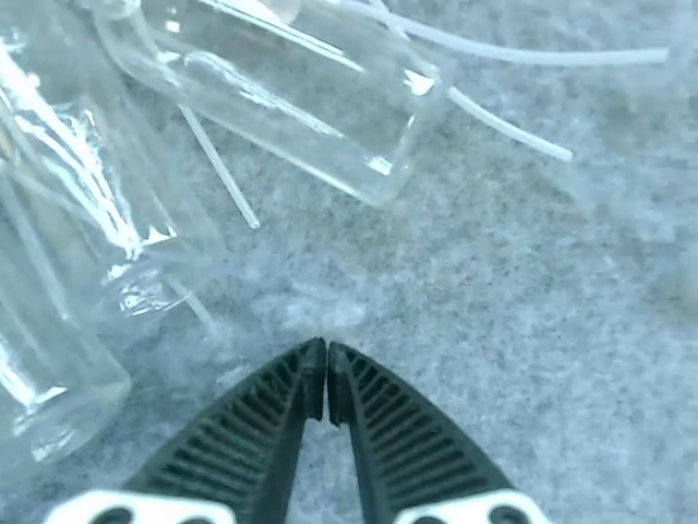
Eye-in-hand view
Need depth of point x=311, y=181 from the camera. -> I'd say 15.1 cm.
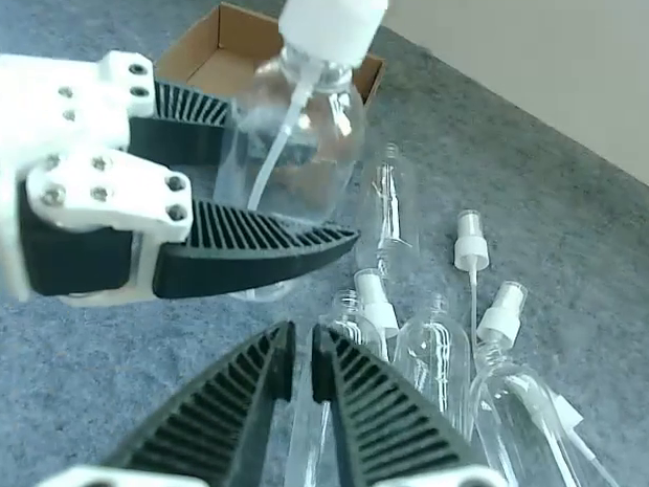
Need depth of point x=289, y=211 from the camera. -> I'd say 15.1 cm.
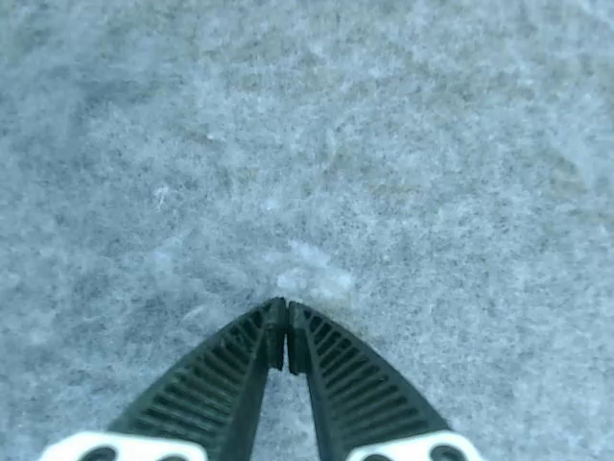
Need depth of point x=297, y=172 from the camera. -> I'd say 14.4 cm.
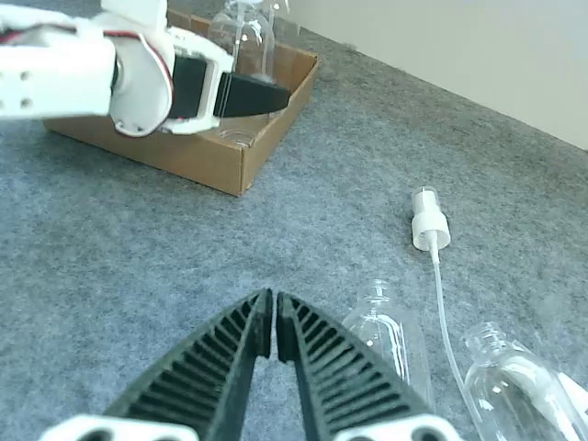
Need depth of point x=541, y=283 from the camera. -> I'd say 26.5 cm.
